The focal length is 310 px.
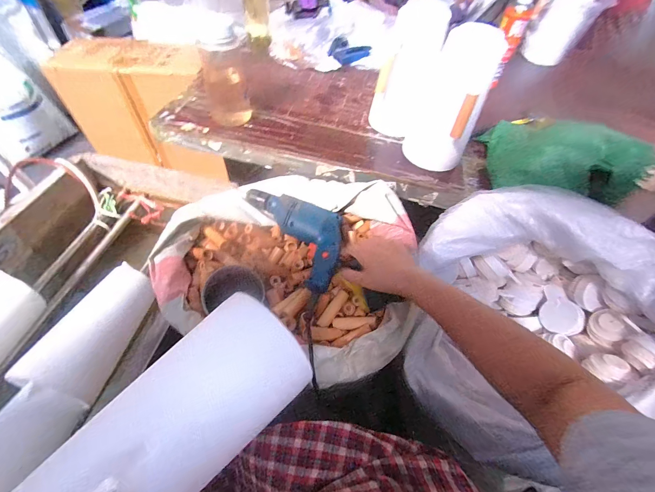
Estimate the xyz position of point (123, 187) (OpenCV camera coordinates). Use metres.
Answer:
(-0.539, -0.155, 0.814)

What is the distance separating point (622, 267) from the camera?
49.6 cm

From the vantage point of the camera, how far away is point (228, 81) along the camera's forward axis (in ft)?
2.17

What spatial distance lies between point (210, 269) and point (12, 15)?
1519mm

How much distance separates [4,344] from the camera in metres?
0.53

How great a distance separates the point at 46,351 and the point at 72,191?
0.46m

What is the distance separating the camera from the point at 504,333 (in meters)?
0.36

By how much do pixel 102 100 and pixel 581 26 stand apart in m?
1.57

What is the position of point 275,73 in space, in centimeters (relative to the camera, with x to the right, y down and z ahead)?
(-14.7, -49.0, 87.9)

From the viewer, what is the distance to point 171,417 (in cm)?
26.4

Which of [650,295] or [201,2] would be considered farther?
[201,2]

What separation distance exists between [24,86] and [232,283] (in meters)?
1.50

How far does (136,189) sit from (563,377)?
0.94 metres

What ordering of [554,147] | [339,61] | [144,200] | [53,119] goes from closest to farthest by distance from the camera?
[554,147]
[144,200]
[339,61]
[53,119]

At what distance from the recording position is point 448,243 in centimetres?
56.2

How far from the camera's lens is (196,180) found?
0.79m

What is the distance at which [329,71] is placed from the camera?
0.91m

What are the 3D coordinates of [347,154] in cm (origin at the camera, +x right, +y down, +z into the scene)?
(4.5, -20.2, 67.8)

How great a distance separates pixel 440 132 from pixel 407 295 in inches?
15.28

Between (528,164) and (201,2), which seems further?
(201,2)

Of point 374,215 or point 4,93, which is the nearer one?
point 374,215

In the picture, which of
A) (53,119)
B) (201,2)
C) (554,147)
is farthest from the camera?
(53,119)

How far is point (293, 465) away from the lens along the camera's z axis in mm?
387
